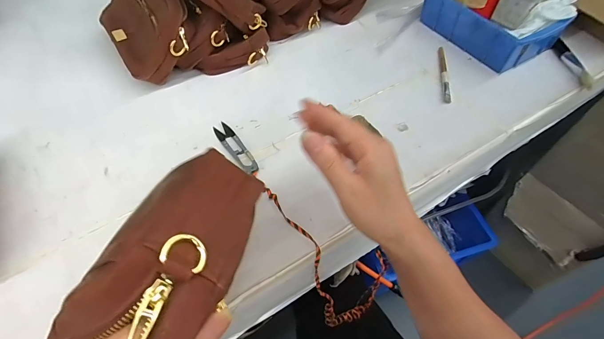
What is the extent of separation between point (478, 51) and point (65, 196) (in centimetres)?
62.1

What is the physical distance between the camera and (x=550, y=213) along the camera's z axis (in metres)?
0.860

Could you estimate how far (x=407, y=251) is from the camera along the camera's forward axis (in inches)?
10.42

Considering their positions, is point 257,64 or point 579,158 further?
point 579,158

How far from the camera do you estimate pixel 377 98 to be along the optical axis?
502mm

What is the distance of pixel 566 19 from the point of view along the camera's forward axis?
0.502 m

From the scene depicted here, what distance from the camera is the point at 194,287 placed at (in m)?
0.177

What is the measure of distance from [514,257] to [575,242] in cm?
21.5

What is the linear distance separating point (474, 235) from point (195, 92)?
904 mm

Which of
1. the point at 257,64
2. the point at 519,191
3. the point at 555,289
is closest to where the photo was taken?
the point at 257,64

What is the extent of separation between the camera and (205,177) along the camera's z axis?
20.5 centimetres

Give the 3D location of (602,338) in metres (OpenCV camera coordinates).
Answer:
(0.923, 0.520, 1.044)

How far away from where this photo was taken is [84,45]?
0.592 metres

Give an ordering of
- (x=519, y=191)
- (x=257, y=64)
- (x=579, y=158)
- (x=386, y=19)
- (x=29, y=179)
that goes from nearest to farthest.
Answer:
(x=29, y=179), (x=257, y=64), (x=386, y=19), (x=579, y=158), (x=519, y=191)

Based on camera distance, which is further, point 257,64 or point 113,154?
point 257,64

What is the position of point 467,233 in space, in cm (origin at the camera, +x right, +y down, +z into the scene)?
(50.6, 19.5, 104.1)

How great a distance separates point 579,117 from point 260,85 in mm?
640

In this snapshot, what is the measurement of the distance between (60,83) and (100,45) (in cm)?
10.3

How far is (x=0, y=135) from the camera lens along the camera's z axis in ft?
1.517

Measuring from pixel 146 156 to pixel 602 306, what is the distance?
125.8cm

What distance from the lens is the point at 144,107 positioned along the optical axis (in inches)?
19.53

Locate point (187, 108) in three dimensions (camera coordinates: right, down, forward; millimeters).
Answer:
(-166, -89, 495)

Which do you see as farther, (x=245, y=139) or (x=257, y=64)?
(x=257, y=64)
